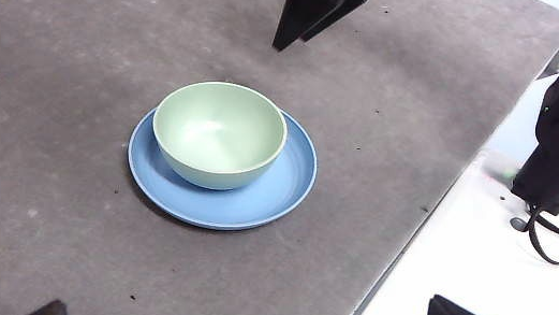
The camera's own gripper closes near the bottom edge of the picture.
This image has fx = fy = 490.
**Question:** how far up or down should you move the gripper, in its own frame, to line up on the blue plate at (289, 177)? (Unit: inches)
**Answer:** The up/down offset of the blue plate at (289, 177) from the tool axis, in the gripper's own frame, is 3.9 inches down.

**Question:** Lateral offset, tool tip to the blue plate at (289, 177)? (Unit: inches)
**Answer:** The left/right displacement of the blue plate at (289, 177) relative to the tool tip is 1.7 inches to the right.

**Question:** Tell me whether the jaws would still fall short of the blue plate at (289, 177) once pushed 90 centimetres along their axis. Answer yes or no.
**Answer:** no

